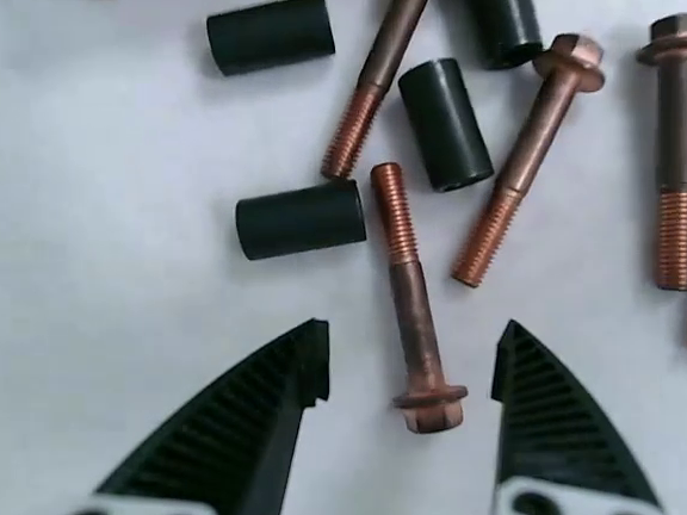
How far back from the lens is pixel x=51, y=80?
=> The camera is 18.2 cm from pixel x=51, y=80.
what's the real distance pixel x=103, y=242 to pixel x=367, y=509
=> Looks like 11.5 cm.
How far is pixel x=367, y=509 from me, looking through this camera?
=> About 15.9 cm from the camera.
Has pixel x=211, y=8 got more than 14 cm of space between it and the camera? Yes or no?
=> yes
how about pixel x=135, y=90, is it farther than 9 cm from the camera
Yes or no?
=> yes
